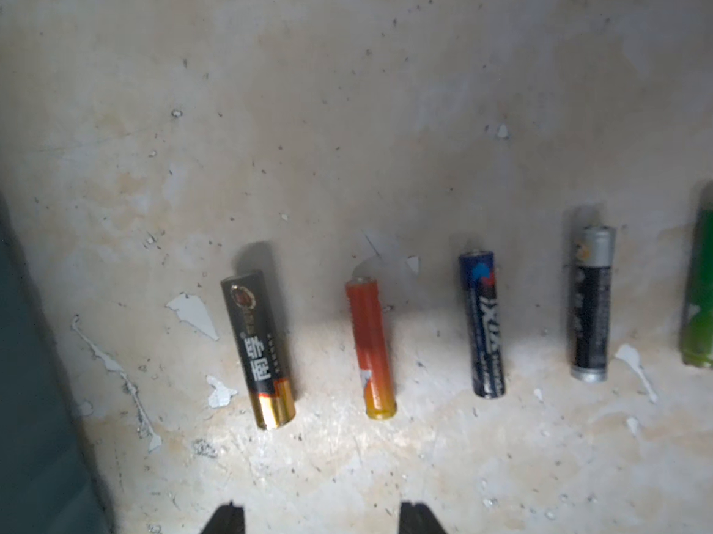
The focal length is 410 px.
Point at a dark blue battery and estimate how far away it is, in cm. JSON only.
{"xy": [476, 263], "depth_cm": 11.9}
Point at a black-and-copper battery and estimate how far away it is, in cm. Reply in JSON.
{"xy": [248, 303], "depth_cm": 12.9}
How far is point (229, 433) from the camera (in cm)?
15.5
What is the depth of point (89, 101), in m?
0.137
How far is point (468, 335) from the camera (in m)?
0.133
